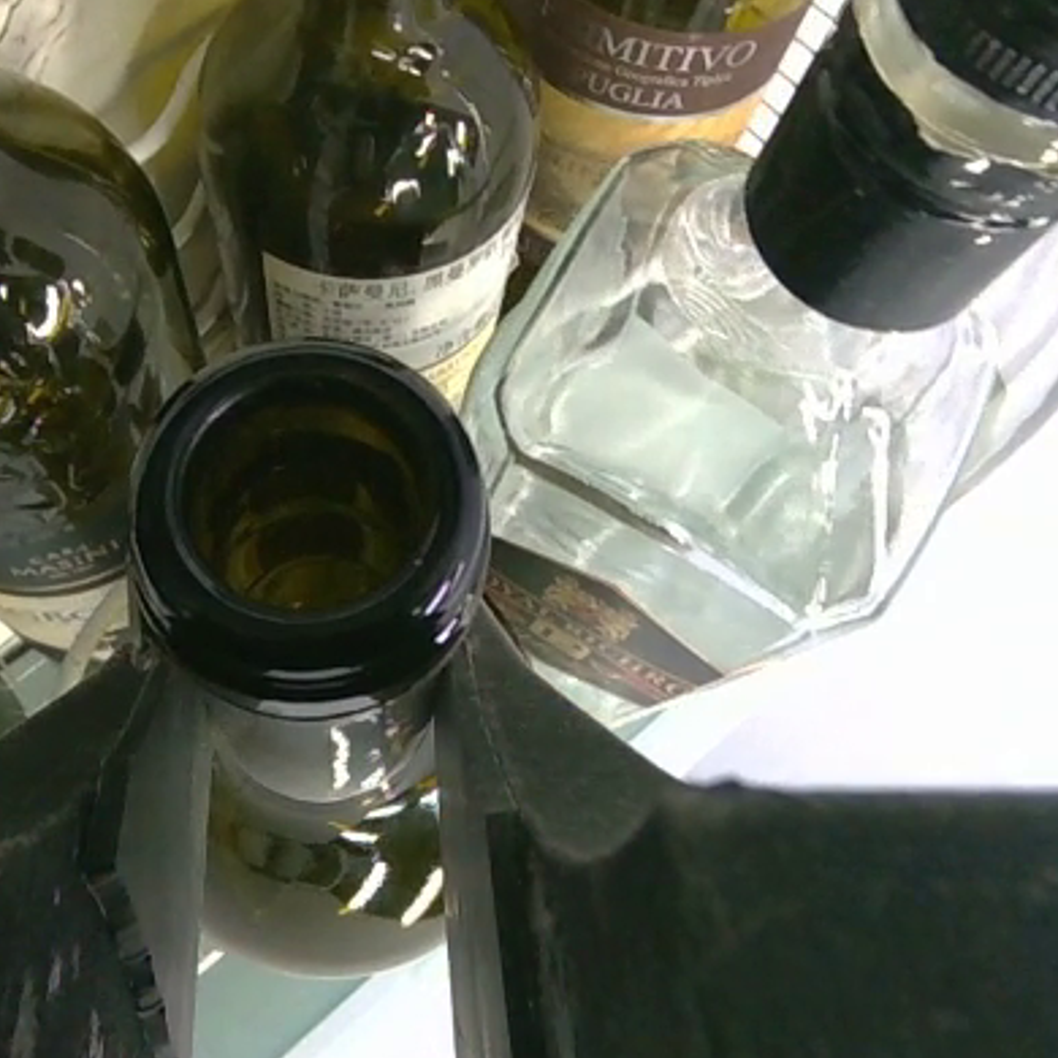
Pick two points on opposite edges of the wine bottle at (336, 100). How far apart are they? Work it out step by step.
True span ≈ 6.6 cm
Edges: (202, 100), (533, 100)
Apparent span = 533 - 202 = 331 px
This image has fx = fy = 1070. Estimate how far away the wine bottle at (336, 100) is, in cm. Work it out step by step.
Depth = focal length × true span / apparent span = 1070 × 6.6 / 331 = 21.3 cm
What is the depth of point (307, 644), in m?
0.092
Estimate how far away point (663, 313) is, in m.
0.143
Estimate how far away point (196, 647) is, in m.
0.092
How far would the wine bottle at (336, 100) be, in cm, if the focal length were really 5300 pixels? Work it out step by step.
Depth = focal length × true span / apparent span = 5300 × 6.6 / 331 = 105.7 cm
